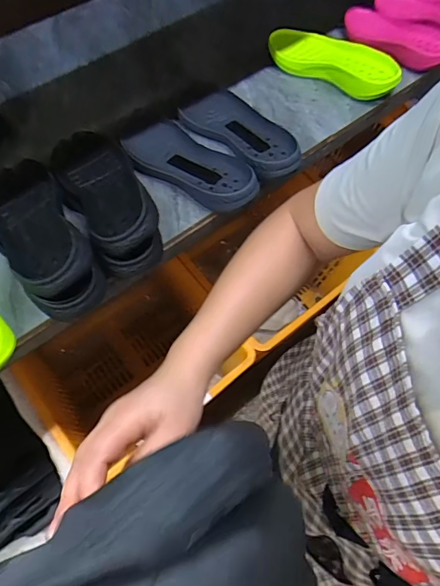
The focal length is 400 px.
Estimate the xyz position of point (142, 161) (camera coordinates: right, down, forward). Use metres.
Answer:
(-0.131, -0.221, 0.673)

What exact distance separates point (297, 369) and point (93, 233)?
0.32 m

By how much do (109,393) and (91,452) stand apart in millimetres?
1074

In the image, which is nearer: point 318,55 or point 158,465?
point 158,465

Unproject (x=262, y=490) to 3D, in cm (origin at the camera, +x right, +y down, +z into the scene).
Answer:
(2.2, 10.1, 20.5)

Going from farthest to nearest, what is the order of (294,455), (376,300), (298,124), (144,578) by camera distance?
(298,124) → (294,455) → (376,300) → (144,578)

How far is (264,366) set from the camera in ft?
4.46

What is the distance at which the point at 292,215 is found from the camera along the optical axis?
405 mm

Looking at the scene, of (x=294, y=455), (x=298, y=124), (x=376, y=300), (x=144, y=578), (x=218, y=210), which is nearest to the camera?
(x=144, y=578)

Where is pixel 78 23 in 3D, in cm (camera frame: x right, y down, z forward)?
(-35.4, -67.3, 100.2)

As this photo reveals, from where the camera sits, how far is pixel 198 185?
624 millimetres

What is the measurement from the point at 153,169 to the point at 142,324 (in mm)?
853

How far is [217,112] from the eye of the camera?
0.72m

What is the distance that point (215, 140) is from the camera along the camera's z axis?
2.273ft

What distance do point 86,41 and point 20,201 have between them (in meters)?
0.58

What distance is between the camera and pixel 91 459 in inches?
10.23

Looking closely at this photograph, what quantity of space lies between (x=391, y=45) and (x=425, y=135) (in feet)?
2.21

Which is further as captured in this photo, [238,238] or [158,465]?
[238,238]

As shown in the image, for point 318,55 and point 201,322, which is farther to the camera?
point 318,55

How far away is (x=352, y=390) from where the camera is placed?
0.898 feet

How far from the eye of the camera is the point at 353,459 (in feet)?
0.94

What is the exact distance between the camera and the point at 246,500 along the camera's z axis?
197 mm

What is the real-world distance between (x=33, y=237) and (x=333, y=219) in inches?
16.83
